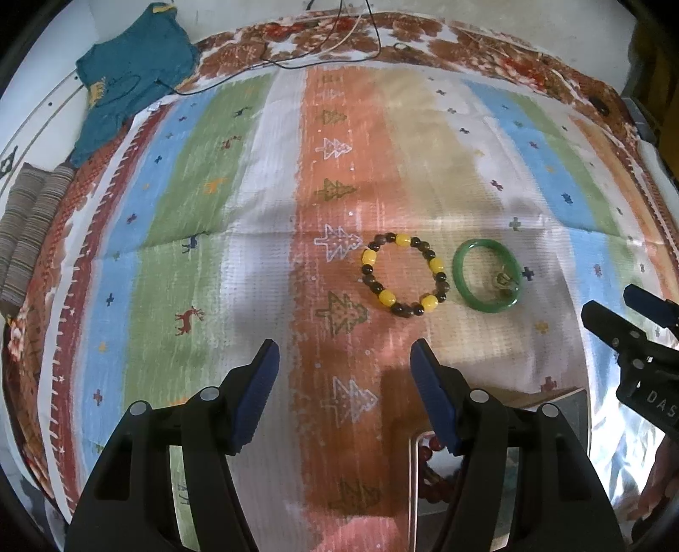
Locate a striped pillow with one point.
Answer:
(30,229)

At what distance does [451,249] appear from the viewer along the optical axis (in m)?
0.228

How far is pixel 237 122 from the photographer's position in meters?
0.311

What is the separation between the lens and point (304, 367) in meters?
0.184

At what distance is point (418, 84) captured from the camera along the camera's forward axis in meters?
0.351

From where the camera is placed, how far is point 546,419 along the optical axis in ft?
0.185

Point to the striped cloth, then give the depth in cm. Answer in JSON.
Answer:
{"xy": [263, 221], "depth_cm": 23.7}

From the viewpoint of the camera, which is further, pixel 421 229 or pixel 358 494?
pixel 421 229

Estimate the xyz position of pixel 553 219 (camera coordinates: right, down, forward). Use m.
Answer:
(0.256, -0.074, 0.238)

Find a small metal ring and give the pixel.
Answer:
(503, 281)

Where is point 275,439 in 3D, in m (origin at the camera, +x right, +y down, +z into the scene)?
(-0.050, 0.115, 0.159)

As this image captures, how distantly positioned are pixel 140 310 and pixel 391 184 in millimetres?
291

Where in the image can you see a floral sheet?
[382, 30]

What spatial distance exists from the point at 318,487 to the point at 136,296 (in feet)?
0.813

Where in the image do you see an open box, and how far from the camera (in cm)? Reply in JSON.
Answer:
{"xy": [413, 475], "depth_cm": 10.6}

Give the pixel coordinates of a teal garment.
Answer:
(127,80)

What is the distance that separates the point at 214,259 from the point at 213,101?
35.3 cm

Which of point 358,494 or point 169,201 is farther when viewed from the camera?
point 169,201

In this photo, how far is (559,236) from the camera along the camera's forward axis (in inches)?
8.87

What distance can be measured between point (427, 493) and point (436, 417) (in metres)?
0.136

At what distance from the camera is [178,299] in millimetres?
207

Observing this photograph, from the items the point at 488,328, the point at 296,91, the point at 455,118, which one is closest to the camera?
the point at 488,328

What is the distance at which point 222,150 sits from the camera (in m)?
0.287
